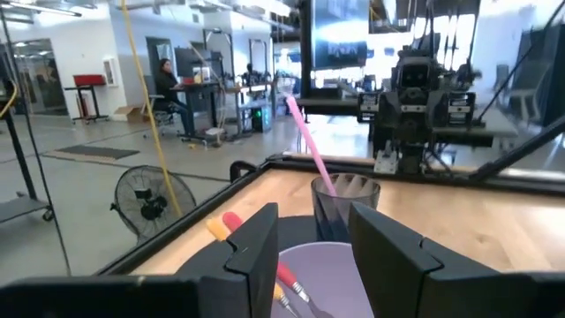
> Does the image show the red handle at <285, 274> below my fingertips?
Yes.
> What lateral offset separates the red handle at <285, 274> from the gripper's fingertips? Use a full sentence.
To line the gripper up with the red handle at <285, 274>, it needs to move 10 millimetres to the left.
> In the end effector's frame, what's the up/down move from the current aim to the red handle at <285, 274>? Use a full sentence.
In the tool frame, the red handle at <285, 274>'s up/down displacement from the approach line is 133 millimetres down.
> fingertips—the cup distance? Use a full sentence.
Measured from the fingertips, the cup is 289 millimetres away.
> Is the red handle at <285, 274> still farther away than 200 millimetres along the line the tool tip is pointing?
no
